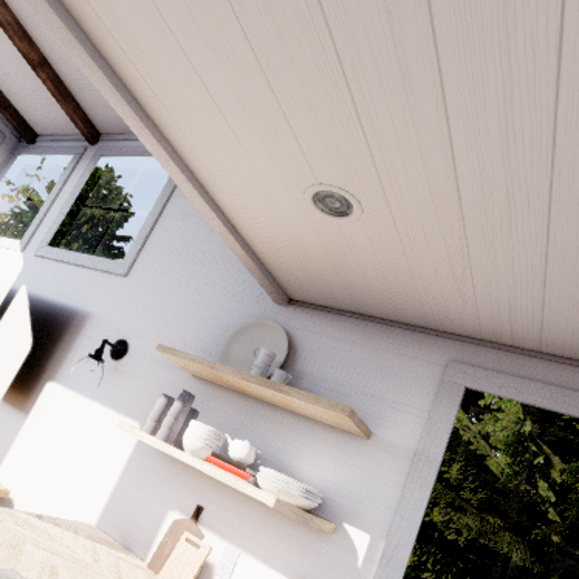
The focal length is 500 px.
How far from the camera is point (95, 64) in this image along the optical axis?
58.9 inches

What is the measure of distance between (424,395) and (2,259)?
372 cm

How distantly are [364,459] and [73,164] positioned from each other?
3.68 m

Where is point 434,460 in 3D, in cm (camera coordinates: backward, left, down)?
(-208, -58, 71)

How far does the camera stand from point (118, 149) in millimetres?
4187

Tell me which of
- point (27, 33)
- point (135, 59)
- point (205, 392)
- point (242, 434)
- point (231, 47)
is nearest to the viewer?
point (231, 47)

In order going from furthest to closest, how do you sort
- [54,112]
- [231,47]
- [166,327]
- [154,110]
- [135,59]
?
[54,112] → [166,327] → [154,110] → [135,59] → [231,47]

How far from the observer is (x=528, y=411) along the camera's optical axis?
15.6 ft

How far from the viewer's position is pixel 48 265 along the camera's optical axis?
380cm

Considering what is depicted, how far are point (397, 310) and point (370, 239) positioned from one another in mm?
577

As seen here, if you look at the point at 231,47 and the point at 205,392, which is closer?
the point at 231,47

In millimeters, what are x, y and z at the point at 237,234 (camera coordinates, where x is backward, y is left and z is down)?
(-2250, 247, -243)

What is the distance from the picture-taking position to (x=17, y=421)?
3078 mm

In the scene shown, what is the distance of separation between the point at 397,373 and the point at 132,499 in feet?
4.97

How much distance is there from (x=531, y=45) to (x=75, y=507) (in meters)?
2.83

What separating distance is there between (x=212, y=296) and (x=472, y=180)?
1868 mm

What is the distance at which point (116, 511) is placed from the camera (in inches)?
97.7

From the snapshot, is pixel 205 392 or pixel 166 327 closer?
pixel 205 392

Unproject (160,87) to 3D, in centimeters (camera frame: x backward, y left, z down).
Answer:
(-155, 41, -62)

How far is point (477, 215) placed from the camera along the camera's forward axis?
60.8 inches

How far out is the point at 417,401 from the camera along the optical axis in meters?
2.24

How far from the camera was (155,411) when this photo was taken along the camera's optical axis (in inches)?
94.2
